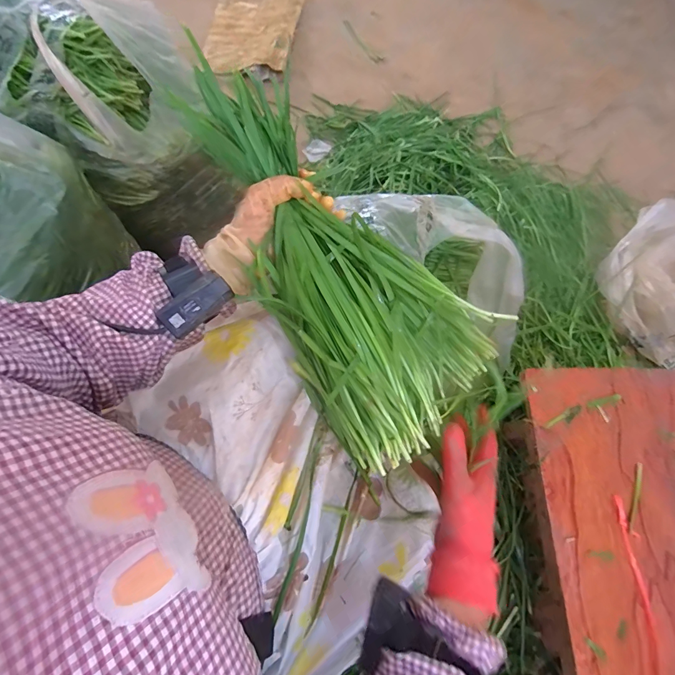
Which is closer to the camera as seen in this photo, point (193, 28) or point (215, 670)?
point (215, 670)

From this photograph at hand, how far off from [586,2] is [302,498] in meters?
2.105

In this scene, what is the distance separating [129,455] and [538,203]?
1.130 metres

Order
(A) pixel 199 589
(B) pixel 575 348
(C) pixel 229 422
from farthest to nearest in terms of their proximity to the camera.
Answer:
(B) pixel 575 348 > (C) pixel 229 422 > (A) pixel 199 589

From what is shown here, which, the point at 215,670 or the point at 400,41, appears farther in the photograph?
the point at 400,41

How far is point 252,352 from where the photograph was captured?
41.1cm

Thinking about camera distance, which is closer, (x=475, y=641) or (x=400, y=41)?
(x=475, y=641)

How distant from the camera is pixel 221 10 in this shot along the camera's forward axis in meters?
1.327

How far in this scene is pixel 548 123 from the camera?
1.263 metres

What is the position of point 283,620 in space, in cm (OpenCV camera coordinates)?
(-5.2, 27.1, 36.1)

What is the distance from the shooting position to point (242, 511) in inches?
14.75

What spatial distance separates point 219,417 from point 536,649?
711mm

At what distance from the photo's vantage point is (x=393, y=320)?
1.309 feet

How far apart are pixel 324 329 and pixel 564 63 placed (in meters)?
1.712

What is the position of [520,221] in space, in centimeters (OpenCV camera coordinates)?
(47.9, -30.4, 98.6)

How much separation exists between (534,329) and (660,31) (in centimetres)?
145.0

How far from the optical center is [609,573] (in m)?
0.499

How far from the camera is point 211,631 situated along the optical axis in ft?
0.743

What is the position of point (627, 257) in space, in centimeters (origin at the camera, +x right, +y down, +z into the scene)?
(77.6, -21.4, 100.8)

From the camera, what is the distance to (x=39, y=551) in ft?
0.573

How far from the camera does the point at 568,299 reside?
0.990 meters

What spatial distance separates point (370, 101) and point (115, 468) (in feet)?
4.724

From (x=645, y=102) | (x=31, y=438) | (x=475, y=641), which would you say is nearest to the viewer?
(x=31, y=438)
